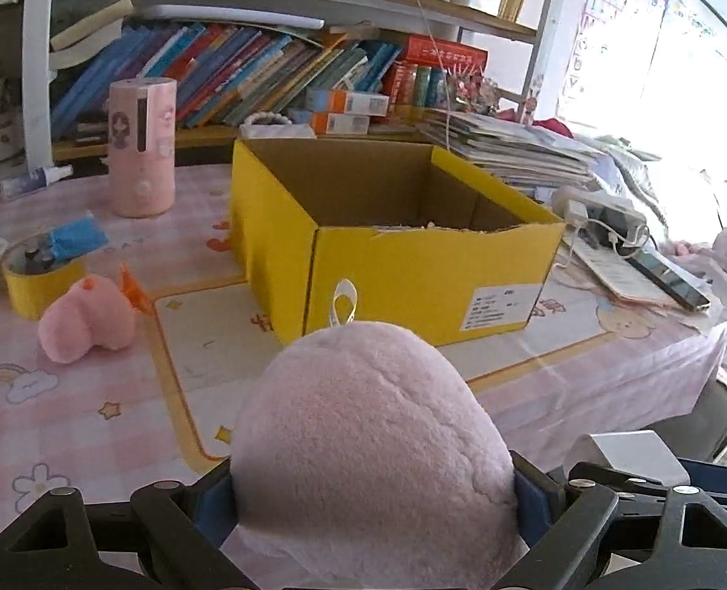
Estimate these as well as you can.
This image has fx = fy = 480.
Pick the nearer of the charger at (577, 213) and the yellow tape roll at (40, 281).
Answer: The yellow tape roll
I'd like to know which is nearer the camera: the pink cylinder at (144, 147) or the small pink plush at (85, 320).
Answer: The small pink plush
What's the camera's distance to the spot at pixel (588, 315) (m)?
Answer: About 0.506 m
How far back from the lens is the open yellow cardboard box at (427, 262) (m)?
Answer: About 0.344 m
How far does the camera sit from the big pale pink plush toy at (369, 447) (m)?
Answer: About 0.105 m
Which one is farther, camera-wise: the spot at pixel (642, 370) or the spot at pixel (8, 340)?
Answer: The spot at pixel (642, 370)
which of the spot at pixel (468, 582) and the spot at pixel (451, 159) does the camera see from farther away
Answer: The spot at pixel (451, 159)
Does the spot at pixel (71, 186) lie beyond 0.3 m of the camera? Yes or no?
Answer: Yes
